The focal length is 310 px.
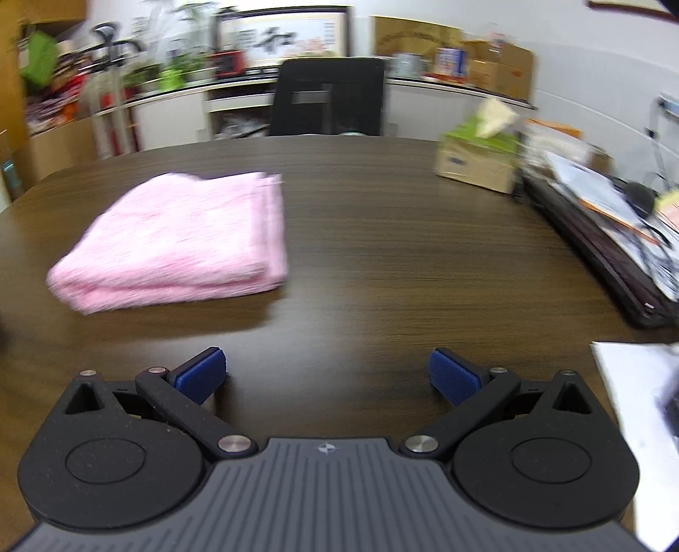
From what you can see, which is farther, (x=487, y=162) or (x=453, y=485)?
(x=487, y=162)

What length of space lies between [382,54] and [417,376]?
1.937m

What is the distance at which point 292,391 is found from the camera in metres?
0.140

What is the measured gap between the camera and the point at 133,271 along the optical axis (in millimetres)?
160

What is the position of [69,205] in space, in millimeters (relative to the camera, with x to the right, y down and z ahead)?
(-366, -103, 324)

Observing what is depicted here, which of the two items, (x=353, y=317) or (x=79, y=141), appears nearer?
(x=353, y=317)

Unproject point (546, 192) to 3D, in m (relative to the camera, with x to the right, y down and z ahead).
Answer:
(0.237, -0.093, 0.277)

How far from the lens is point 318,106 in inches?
37.67

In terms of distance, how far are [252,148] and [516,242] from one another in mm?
380

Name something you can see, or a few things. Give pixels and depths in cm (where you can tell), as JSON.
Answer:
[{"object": "towel", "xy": [182, 242], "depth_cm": 19.1}, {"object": "white sheet", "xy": [636, 404]}, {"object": "tissue box", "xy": [479, 157], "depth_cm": 31.7}]

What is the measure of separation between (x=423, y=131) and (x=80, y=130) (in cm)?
174.2

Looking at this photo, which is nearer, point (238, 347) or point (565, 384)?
point (565, 384)

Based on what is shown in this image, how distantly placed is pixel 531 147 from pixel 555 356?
14.12 inches

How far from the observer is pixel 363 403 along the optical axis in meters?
0.135

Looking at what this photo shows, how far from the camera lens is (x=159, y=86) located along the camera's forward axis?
3.893ft

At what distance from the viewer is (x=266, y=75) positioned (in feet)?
4.279

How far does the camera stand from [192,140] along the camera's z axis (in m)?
1.317

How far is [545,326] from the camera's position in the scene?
0.167 m
